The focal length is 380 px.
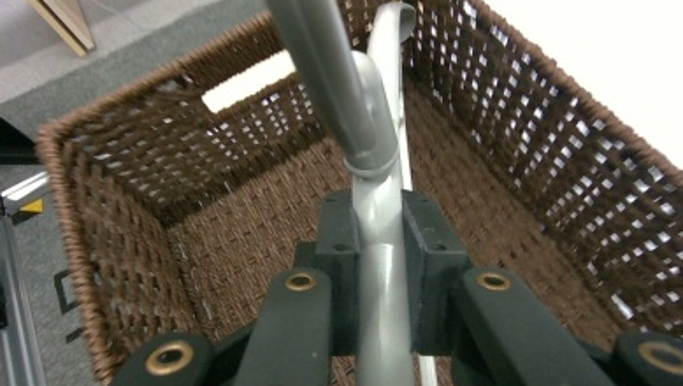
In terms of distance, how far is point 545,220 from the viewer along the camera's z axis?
261 millimetres

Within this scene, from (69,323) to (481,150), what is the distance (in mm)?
1170

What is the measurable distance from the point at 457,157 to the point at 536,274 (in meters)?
0.103

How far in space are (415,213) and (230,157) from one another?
0.800 ft

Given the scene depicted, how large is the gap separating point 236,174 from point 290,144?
2.06 inches

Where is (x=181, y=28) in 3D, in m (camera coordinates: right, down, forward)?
(-0.629, -0.646, 1.495)

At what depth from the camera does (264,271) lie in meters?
0.284

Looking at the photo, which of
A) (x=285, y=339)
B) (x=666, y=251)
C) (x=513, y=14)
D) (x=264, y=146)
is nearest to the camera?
(x=285, y=339)

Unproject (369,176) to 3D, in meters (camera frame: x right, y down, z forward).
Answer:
(0.007, -0.004, 0.094)

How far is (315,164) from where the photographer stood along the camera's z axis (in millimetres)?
322

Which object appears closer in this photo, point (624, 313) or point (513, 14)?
point (624, 313)

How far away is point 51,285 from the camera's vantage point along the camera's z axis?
1.066 m

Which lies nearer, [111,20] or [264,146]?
[264,146]

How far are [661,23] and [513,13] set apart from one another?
13.0 centimetres

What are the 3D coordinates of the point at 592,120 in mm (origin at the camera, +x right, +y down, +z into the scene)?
(121, -35, 183)

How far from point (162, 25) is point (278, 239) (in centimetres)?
156.4

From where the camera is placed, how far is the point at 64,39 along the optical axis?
1551mm

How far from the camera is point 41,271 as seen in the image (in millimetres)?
1088

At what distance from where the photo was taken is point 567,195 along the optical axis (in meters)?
0.229

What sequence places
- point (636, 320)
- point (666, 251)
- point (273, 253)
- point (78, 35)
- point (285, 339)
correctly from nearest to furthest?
point (285, 339)
point (666, 251)
point (636, 320)
point (273, 253)
point (78, 35)

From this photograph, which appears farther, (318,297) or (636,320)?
(636,320)

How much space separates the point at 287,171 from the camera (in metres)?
0.320

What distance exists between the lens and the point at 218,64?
24.3 centimetres
